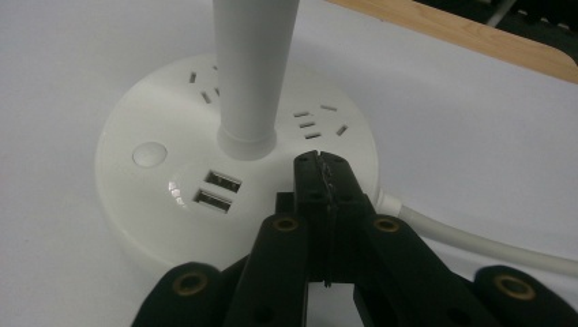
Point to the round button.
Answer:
(150, 154)

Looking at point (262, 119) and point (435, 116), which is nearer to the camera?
point (262, 119)

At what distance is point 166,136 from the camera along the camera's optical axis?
0.119 m

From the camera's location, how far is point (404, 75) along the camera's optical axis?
0.214 metres

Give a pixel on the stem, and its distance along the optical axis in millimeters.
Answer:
(251,75), 73 millimeters

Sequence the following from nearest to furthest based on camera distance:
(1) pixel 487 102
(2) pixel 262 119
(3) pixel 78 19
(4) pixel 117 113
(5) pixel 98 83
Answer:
1. (2) pixel 262 119
2. (4) pixel 117 113
3. (5) pixel 98 83
4. (3) pixel 78 19
5. (1) pixel 487 102

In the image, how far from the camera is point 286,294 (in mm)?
52

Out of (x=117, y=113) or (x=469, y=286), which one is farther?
(x=117, y=113)

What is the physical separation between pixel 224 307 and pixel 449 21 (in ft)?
1.178

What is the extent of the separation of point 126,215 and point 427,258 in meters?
0.092

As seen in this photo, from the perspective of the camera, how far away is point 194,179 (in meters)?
0.110

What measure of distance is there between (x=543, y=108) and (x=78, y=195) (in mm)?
303

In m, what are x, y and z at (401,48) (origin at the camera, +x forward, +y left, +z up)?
(0.233, -0.089, 0.091)

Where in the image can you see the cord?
(470,239)

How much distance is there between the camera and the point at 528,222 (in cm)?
16.1

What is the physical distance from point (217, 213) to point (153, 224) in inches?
0.84

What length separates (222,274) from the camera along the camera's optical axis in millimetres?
63

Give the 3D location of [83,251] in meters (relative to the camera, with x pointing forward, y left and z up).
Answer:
(0.118, 0.082, -0.035)

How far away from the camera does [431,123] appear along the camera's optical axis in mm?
191

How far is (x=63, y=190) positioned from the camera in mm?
130
